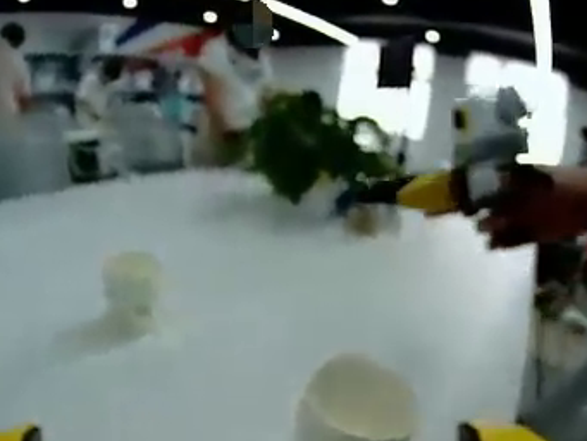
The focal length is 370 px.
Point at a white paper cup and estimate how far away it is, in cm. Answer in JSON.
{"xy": [131, 273], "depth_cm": 39.0}
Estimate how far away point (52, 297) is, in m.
0.47
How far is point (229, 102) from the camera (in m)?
1.49
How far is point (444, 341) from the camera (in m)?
0.45
